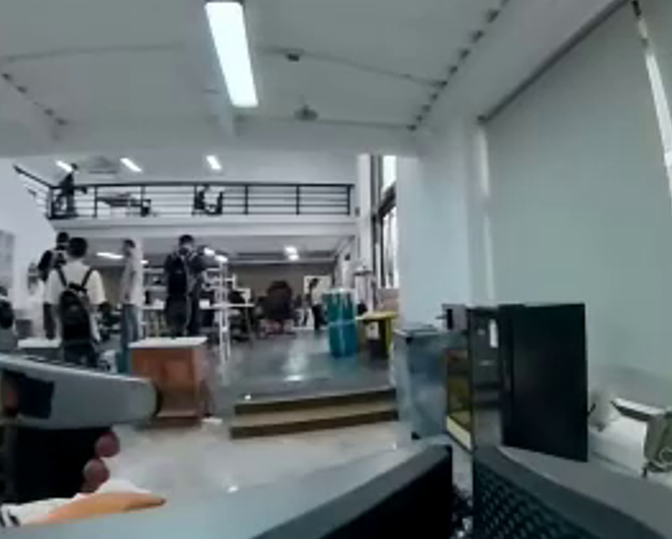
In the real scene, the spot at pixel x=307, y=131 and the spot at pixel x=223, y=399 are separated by 2.9 m, point to point.
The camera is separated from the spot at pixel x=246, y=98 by 2.8 m.
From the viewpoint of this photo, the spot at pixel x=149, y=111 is 3.7 m away.
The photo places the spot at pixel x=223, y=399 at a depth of 3.9 m.
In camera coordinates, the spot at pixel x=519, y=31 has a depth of 1.9 m.
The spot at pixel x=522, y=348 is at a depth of 1.3 m.
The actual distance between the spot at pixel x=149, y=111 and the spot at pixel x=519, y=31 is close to 3.5 m.
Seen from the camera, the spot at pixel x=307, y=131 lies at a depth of 4.1 m.
